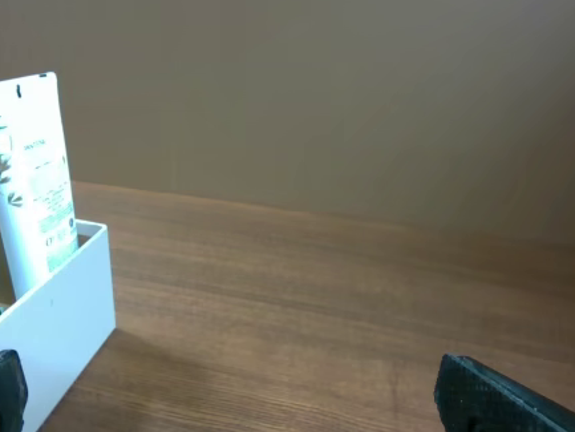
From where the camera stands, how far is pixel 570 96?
0.535m

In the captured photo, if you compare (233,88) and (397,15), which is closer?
(397,15)

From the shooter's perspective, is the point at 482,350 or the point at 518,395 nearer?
the point at 518,395

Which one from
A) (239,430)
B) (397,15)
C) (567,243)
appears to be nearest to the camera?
(239,430)

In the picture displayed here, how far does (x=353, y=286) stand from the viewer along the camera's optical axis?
46.6cm

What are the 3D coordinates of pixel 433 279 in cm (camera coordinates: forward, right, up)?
(49.8, 16.1, -7.1)

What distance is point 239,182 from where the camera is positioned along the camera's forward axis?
622 millimetres

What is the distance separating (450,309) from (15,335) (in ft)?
1.275

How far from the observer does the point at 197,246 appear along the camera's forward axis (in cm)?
50.3

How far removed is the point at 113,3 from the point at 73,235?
37.1 centimetres

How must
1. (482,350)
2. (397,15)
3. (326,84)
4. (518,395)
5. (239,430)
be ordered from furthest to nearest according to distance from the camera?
1. (326,84)
2. (397,15)
3. (482,350)
4. (239,430)
5. (518,395)

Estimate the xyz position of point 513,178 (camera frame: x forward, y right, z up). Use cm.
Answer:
(58.5, 28.8, 4.8)

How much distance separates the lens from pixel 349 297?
45.0 centimetres

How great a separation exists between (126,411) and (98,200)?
1.227 ft

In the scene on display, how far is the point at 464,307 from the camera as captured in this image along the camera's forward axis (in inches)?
17.90

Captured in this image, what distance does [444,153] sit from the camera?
0.578 meters

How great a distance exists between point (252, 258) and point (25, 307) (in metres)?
0.285

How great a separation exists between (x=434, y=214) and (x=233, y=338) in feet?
1.197

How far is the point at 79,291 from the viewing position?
290 mm

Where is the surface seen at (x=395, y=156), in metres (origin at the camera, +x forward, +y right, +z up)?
(0.585, 0.140, 0.079)

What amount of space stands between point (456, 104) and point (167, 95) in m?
0.369

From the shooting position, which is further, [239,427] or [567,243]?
[567,243]

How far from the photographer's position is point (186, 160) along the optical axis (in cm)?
61.4
